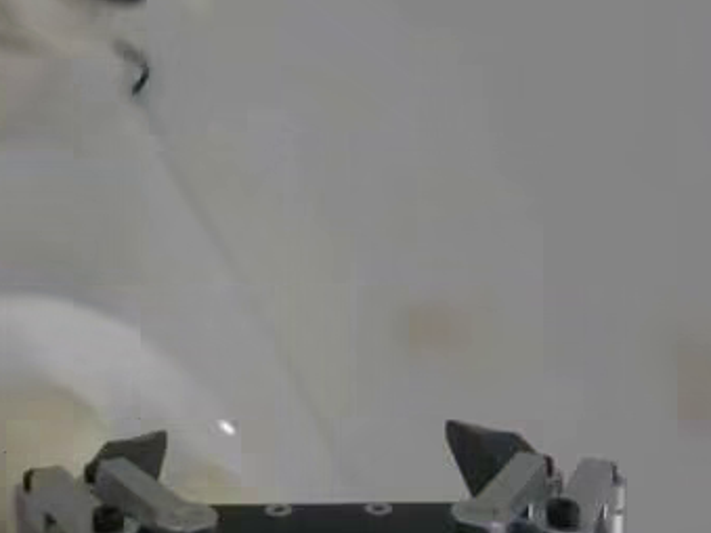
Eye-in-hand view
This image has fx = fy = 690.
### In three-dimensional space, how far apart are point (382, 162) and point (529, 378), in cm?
22.9 cm

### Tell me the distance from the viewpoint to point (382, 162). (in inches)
25.0 in

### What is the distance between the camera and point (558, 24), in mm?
579 mm

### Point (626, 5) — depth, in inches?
22.1 in

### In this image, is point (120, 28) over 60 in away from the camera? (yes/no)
No

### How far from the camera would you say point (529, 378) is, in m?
0.615 m

